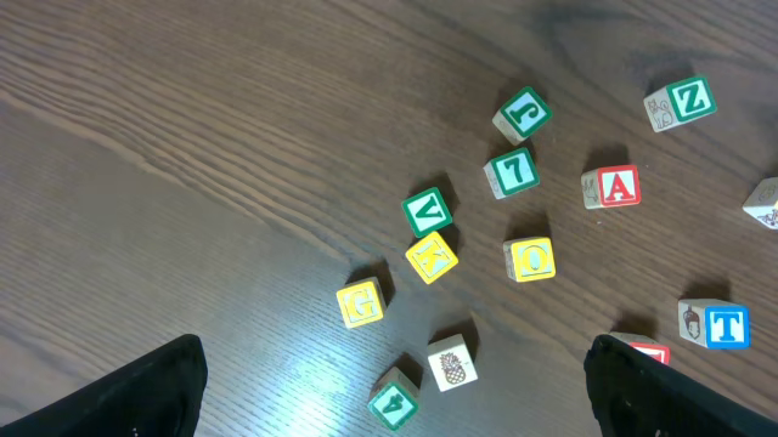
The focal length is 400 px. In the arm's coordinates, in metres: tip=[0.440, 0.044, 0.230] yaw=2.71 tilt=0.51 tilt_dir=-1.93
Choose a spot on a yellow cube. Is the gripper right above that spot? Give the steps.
Yellow cube: pixel (433, 260)
Spot straight below the gripper: (401, 273)
Error right in the picture ≈ 0.025 m
Error up in the picture ≈ 0.013 m
Picture right, in the arm's axes = (cos(yaw), sin(yaw)) = (cos(2.71), sin(2.71)) = (-0.908, 0.418)
Picture up, in the arm's axes = (-sin(yaw), cos(yaw)) = (-0.418, -0.908)
Move = error right * picture right + error up * picture up = 0.025 * (-0.908, 0.418) + 0.013 * (-0.418, -0.908) = (-0.028, -0.001) m
Goal = tip + move = (0.440, 0.044) + (-0.028, -0.001) = (0.412, 0.043) m
Distance to move = sqrt((-0.028)^2 + (-0.001)^2) = 0.028 m
Lined up (within 0.02 m)? 0.028 >= 0.02, so no
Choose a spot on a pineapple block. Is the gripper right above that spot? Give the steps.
Pineapple block: pixel (450, 358)
Spot straight below the gripper: (401, 273)
Error right in the picture ≈ 0.038 m
Error up in the picture ≈ -0.061 m
Picture right, in the arm's axes = (cos(yaw), sin(yaw)) = (cos(2.71), sin(2.71)) = (-0.908, 0.418)
Picture up, in the arm's axes = (-sin(yaw), cos(yaw)) = (-0.418, -0.908)
Move = error right * picture right + error up * picture up = 0.038 * (-0.908, 0.418) + (-0.061) * (-0.418, -0.908) = (-0.009, 0.071) m
Goal = tip + move = (0.440, 0.044) + (-0.009, 0.071) = (0.431, 0.115) m
Distance to move = sqrt((-0.009)^2 + 0.071^2) = 0.072 m
Lined up (within 0.02 m)? 0.072 >= 0.02, so no
